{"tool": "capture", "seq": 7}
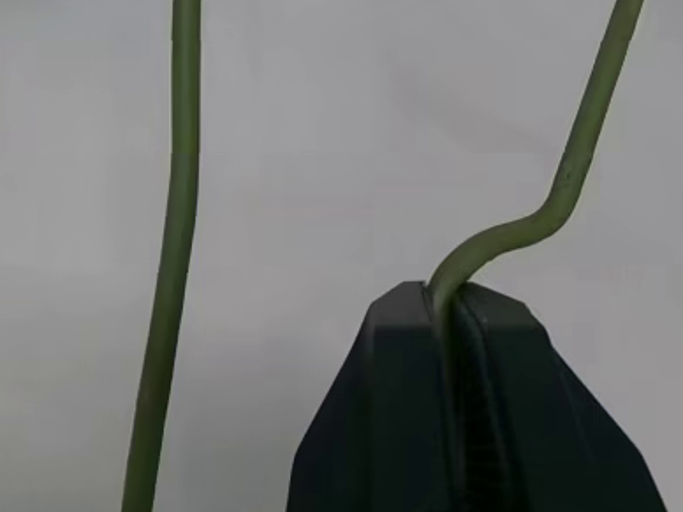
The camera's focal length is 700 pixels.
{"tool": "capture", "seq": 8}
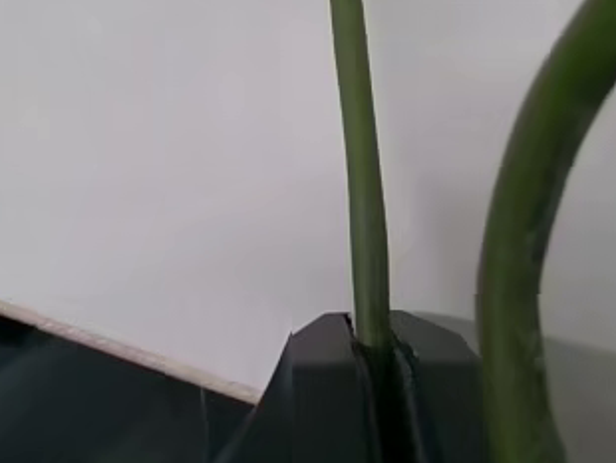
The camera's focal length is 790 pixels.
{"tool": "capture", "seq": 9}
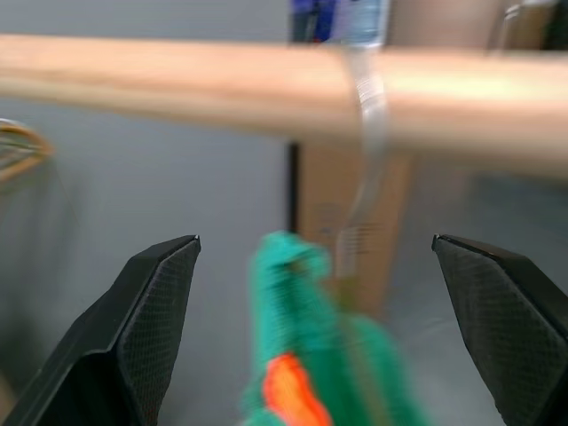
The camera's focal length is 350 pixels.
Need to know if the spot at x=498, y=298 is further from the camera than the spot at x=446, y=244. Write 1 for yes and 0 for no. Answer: 0
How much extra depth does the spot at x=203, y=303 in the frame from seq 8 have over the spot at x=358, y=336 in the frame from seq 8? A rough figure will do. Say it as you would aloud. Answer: thirty-three millimetres
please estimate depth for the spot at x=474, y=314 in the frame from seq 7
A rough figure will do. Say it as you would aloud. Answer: eighty millimetres
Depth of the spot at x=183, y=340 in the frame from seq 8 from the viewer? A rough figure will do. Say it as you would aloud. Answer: one hundred eighteen millimetres
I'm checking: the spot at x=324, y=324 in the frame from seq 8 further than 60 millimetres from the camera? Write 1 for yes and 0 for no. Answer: 1
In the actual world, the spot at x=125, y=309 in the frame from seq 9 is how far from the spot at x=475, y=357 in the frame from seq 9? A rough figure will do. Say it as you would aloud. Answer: eighty-three millimetres
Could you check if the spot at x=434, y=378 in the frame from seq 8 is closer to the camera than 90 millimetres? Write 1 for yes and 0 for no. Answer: 1
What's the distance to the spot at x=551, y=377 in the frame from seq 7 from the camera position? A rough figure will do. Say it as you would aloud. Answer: seventy-one millimetres
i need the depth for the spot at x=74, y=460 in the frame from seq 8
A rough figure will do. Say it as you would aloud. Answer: three hundred ten millimetres
